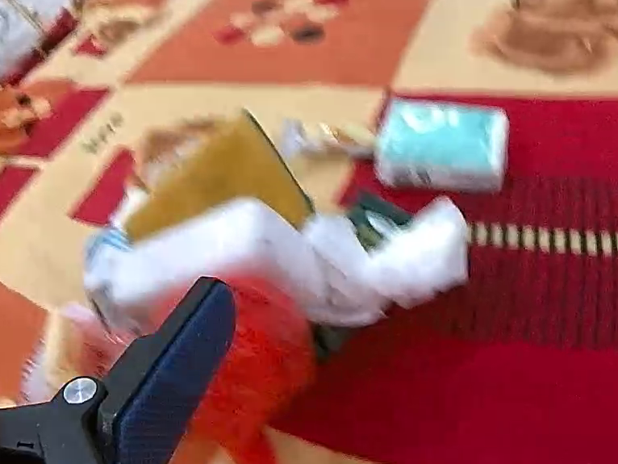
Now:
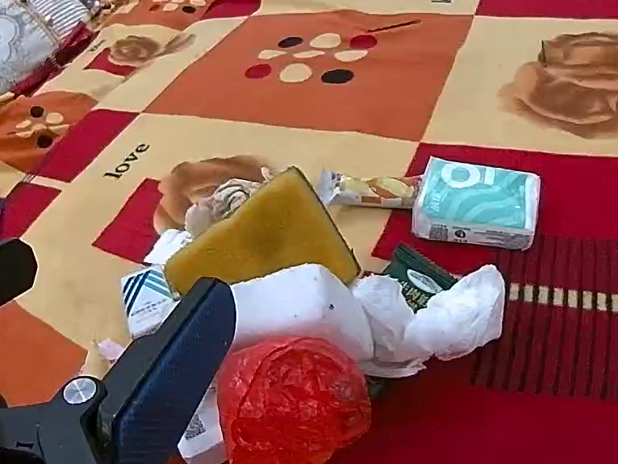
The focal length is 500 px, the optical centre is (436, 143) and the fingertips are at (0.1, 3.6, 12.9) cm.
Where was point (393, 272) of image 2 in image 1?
[350, 215]
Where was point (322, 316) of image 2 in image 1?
[256, 252]
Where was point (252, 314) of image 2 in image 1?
[186, 253]
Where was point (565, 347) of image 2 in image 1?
[537, 291]
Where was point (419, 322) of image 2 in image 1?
[373, 264]
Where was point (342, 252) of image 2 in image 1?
[291, 194]
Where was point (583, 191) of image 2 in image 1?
[555, 130]
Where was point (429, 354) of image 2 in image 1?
[387, 300]
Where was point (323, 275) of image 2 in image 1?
[261, 211]
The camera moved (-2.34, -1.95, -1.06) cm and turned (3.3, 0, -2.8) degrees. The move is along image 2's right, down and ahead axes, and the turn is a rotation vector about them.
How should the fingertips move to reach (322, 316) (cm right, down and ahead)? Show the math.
In image 1: (256, 252)
Lens distortion: noticeable, but triangulation still works here
With the camera's turn undone = (256, 252) rotated by (-3.3, 0, 2.8) degrees = (248, 273)
Shift in x = 248 - 322 = -74 px
Pixels from centre = 248 - 436 = -188 px
Depth = (focal length × move right - pixels from centre × move ahead) / shift = (500 × (-2.34) - (-188) × (-1.06)) / (-74) = (-1170 - 199.28) / (-74) = -1369.28 / (-74) = 18.5 cm
Right of the camera ≈ -4.5 cm
Down from the camera ≈ 6.8 cm
From the fingertips = (right, down, depth) - fingertips = (-4.5, 6.8, 18.5) - (0.1, 3.6, 12.9) = (-4.6, 3.2, 5.6) cm
Is that point where the fingertips would close? no
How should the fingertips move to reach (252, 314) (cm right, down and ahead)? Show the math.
In image 1: (186, 253)
Lens distortion: too large to triangulate
Depth ≈ 18.4 cm
Right of the camera ≈ -7.4 cm
Down from the camera ≈ 6.9 cm
From the fingertips = (right, down, depth) - fingertips = (-7.4, 6.9, 18.4) - (0.1, 3.6, 12.9) = (-7.5, 3.3, 5.5) cm
Is that point where the fingertips would close? no
